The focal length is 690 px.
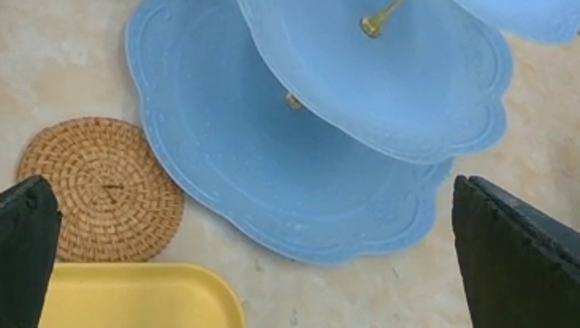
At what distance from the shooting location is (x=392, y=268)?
488 millimetres

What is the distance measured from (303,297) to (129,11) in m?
0.228

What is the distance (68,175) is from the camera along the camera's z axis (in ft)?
1.293

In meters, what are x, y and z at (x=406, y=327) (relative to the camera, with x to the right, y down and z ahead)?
(0.077, 0.108, 0.472)

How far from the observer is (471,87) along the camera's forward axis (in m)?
0.441

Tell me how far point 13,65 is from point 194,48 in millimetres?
124

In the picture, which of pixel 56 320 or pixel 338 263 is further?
pixel 338 263

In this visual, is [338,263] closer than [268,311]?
No

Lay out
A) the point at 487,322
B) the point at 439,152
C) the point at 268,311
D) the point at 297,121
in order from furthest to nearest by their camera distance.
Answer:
1. the point at 297,121
2. the point at 268,311
3. the point at 439,152
4. the point at 487,322

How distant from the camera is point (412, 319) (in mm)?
477

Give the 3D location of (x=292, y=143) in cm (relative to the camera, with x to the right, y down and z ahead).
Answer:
(0.1, -1.5, 48.6)

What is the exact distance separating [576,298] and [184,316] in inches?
12.58

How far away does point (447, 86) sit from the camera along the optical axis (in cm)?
43.6

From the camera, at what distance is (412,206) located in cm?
51.1

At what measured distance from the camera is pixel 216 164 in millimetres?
450

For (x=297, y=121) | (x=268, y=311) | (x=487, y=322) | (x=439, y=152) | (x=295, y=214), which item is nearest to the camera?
(x=487, y=322)

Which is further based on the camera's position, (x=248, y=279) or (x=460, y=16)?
(x=460, y=16)

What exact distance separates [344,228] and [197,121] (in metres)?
0.124

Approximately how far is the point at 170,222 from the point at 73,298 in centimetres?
7.5

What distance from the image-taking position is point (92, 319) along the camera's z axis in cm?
36.6

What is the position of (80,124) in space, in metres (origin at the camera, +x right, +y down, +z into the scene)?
(-0.129, -0.024, 0.412)

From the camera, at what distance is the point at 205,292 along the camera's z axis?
402 mm
